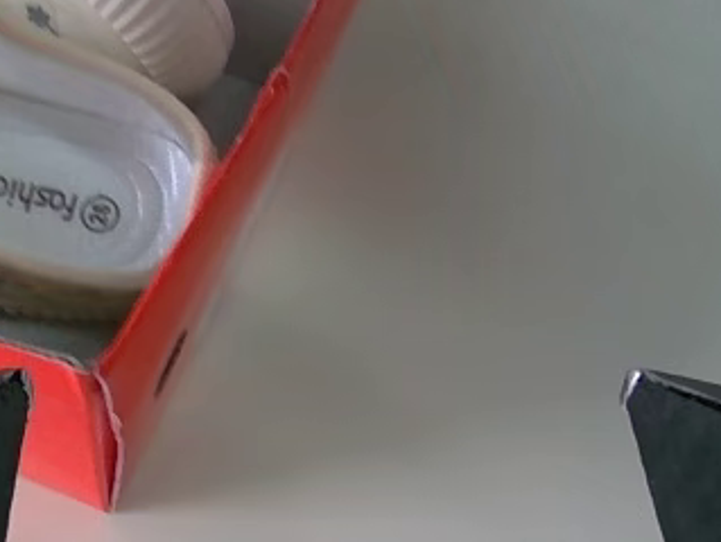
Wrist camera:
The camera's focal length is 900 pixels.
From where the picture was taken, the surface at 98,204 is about 189 mm away.
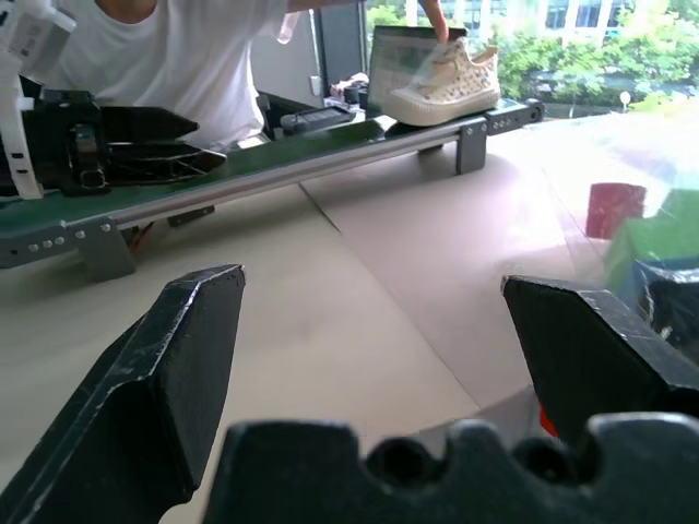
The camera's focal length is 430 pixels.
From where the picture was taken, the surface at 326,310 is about 374 mm away.
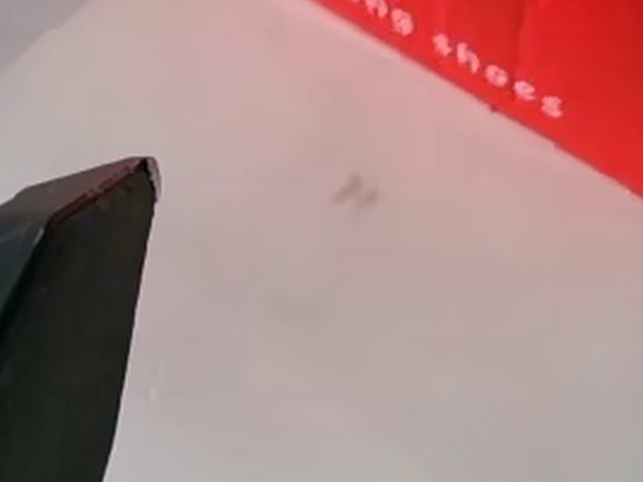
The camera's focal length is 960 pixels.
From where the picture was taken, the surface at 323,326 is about 203 mm away.
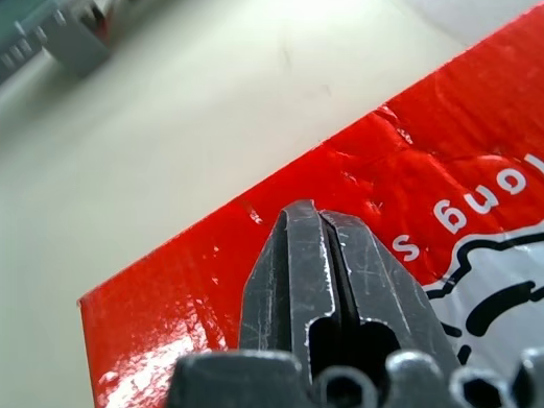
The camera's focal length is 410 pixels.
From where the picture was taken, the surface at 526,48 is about 114 mm away.
